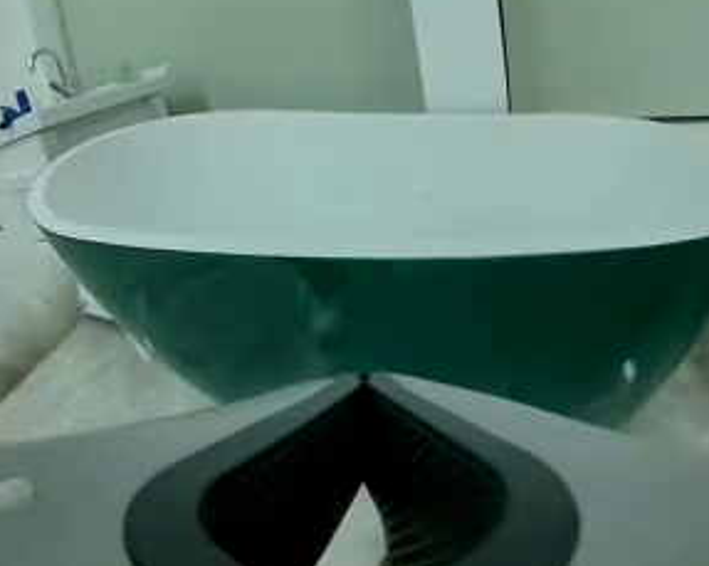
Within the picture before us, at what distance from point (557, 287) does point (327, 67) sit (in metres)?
0.925

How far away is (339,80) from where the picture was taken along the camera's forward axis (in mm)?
971

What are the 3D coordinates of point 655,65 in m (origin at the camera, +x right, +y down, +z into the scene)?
(0.780, -0.519, 0.680)

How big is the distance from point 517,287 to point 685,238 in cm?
17.8

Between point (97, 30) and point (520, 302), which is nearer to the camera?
point (520, 302)

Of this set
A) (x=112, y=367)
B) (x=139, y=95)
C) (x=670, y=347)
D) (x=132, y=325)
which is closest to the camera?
(x=670, y=347)

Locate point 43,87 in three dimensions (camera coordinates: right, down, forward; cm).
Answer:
(-128.5, -71.7, 113.1)

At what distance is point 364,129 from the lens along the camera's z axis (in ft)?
2.805

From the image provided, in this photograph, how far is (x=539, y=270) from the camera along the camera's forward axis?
1.075 feet

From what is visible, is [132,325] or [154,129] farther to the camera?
[154,129]

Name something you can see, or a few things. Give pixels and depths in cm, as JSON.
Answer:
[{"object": "tub", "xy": [398, 226], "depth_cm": 92.3}]

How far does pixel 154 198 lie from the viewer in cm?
80.7

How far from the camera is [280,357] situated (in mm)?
468

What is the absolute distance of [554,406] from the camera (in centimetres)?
46.9

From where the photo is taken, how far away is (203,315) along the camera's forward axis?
443 millimetres

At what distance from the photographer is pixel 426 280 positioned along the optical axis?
351 millimetres

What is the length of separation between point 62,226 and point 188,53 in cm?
96.7

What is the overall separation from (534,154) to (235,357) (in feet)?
2.360
